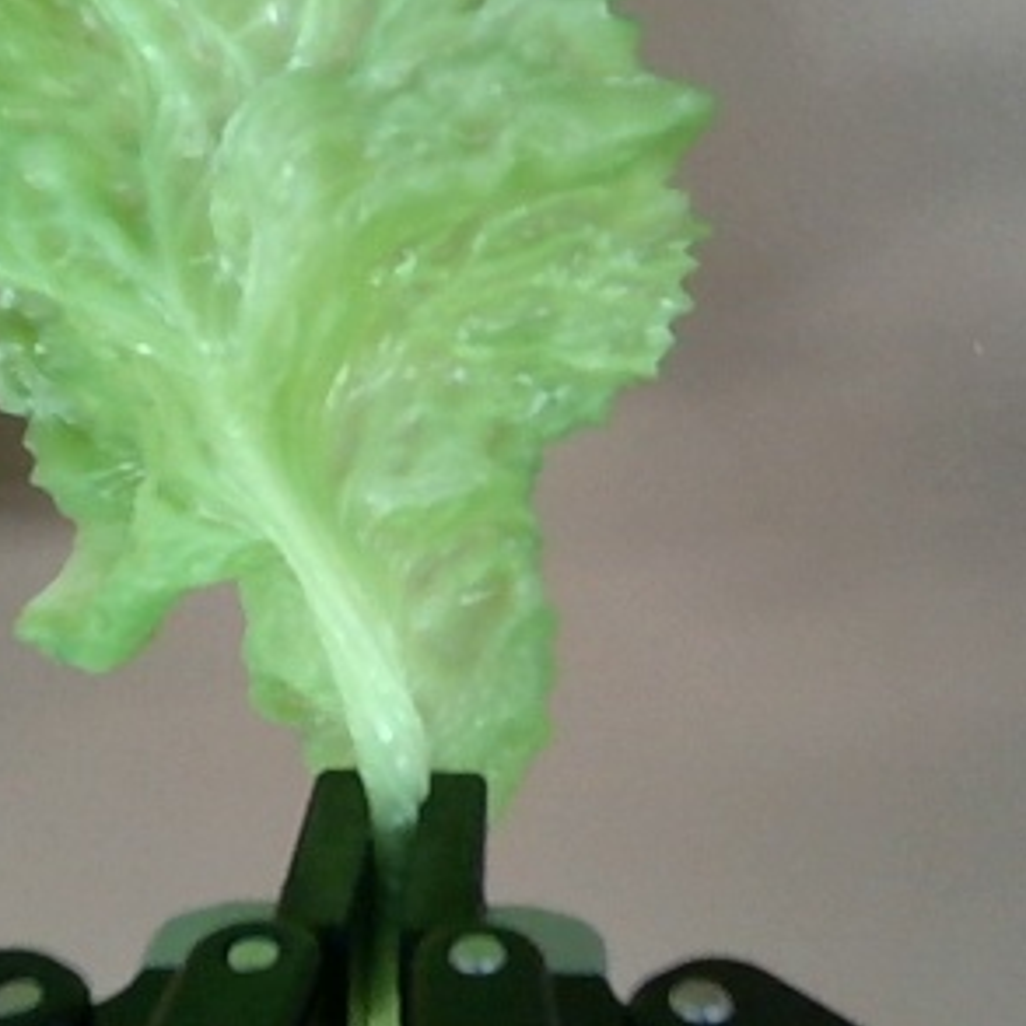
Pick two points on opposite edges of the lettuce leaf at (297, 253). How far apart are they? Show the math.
Physical span ≈ 8.5 cm
Endpoints: (4, 407), (647, 72)
Span in pixels = √((647 − 4)² + (407 − 72)²) = 725 px
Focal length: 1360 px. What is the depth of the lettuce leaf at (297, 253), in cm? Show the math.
Distance = focal length × physical span ÷ span in pixels = 1360 × 8.5 ÷ 725 = 15.9 cm
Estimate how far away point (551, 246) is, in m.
0.158
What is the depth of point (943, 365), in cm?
33.0
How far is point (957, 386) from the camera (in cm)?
33.2
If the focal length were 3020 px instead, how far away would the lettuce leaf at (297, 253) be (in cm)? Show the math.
Distance = focal length × physical span ÷ span in pixels = 3020 × 8.5 ÷ 725 = 35.4 cm
